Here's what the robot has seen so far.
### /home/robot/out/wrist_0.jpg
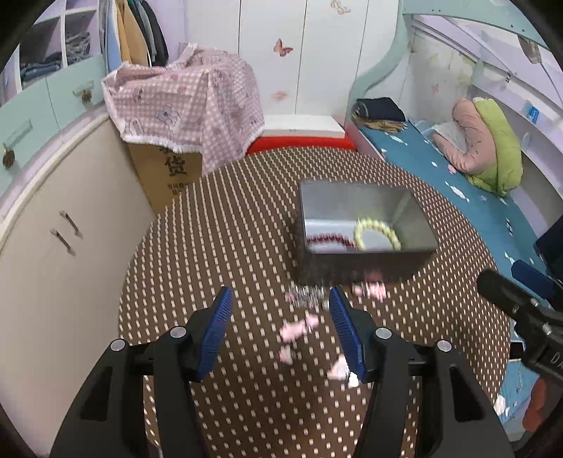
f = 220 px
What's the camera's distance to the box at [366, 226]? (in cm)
28.2 centimeters.
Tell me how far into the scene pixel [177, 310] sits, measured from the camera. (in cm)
20.5 centimeters.
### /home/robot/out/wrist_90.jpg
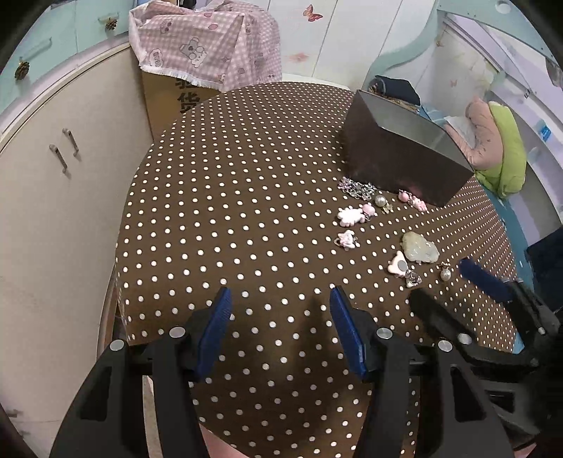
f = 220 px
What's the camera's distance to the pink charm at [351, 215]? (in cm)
17.8 centimeters.
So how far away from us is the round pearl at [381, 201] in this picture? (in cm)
19.5 centimeters.
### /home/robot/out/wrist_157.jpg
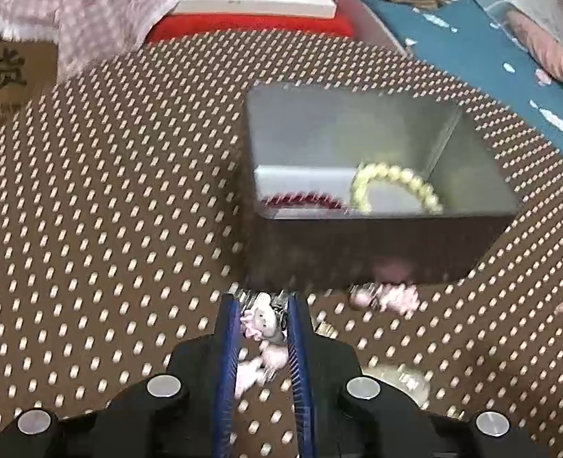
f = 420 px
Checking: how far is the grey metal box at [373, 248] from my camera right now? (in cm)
20.9 centimeters.
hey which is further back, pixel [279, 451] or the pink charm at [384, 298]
The pink charm at [384, 298].
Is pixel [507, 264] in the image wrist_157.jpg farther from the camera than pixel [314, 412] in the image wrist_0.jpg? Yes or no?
Yes.
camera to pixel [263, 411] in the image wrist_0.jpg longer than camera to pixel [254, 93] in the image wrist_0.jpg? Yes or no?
No.
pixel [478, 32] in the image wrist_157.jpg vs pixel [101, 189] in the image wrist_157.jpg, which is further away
Pixel [478, 32] in the image wrist_157.jpg.
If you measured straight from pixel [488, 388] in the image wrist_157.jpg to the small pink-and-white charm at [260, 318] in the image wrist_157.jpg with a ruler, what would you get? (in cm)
14.0 centimeters.
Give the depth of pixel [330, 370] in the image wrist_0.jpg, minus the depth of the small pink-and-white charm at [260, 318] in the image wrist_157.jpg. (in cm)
-5.1 centimeters.
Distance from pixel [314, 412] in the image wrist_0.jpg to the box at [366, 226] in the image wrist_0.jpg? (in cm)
23.5 centimeters.
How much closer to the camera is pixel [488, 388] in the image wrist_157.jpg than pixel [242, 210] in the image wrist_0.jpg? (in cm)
8.8 centimeters.
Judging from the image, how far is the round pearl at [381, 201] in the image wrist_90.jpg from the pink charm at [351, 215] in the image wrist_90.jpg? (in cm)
4.4 centimeters.
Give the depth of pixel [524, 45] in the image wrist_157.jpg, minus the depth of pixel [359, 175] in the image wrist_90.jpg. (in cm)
108.8 centimeters.
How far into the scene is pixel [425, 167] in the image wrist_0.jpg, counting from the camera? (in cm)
99.6 centimeters.
